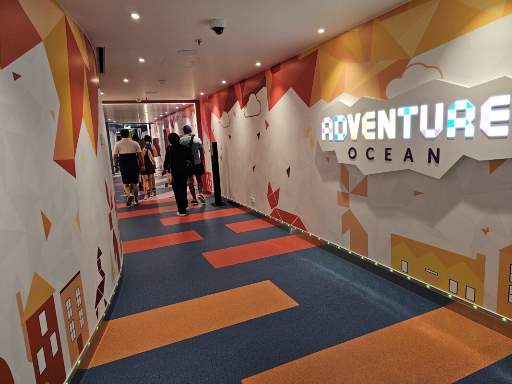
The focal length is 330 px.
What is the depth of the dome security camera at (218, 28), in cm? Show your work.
Endpoints: (208, 25), (226, 25)
Real size ≈ 16.7 cm
Apparent size = 226 - 208 = 18 px
Distance = focal length · real size / apparent size = 330 · 16.7 / 18 = 306.2 cm
